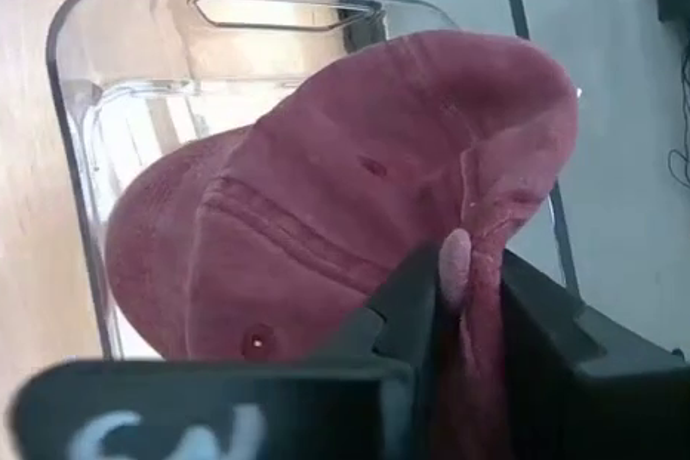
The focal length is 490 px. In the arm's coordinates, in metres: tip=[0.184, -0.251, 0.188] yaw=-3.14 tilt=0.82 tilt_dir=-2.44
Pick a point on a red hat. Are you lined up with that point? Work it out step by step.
Red hat: pixel (336, 225)
Going straight down, the gripper lands at: (201, 266)
Error right in the image: about -0.016 m, after correcting for the viewing angle (in raw pixels, the point is right of the landing spot)
Error up in the image: about 0.012 m
Image right, in the arm's axes = (cos(yaw), sin(yaw)) = (cos(-3.14), sin(-3.14)) = (-1.000, -0.002)
Image up, in the arm's axes = (-sin(yaw), cos(yaw)) = (0.002, -1.000)
Move = error right * image right + error up * image up = -0.016 * (-1.000, -0.002) + 0.012 * (0.002, -1.000) = (0.016, -0.012) m
Target = tip + move = (0.184, -0.251) + (0.016, -0.012) = (0.200, -0.263) m
Length of the move = sqrt(0.016^2 + (-0.012)^2) = 0.02000 m
Lined up (within 0.02 m)? 0.02000 >= 0.02, so no
